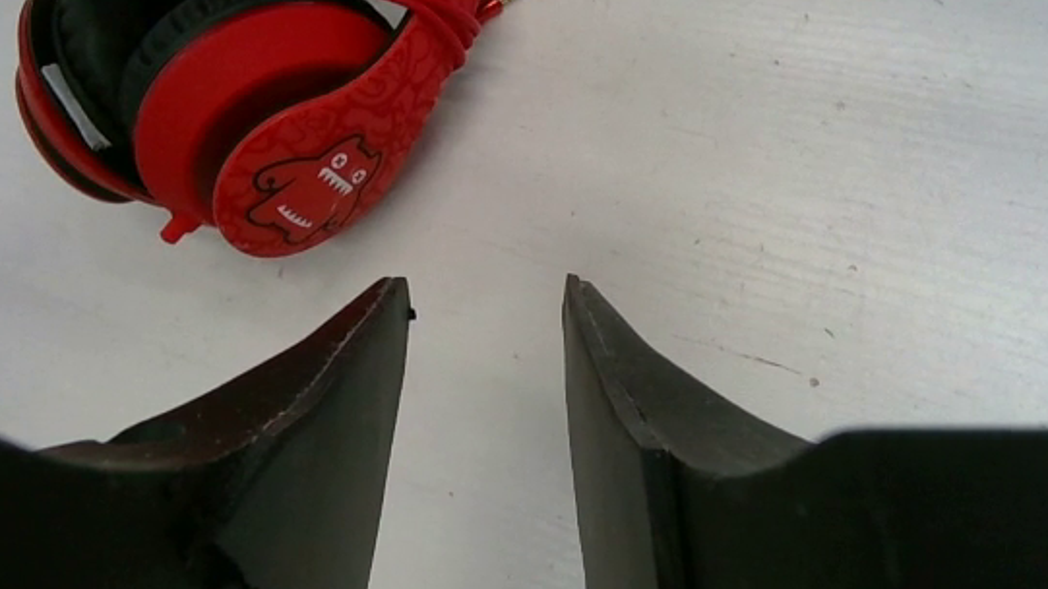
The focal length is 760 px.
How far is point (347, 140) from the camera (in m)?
0.218
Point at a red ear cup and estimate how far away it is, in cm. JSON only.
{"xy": [264, 43], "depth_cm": 20.5}
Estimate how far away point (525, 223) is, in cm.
25.4
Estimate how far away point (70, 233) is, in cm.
31.5
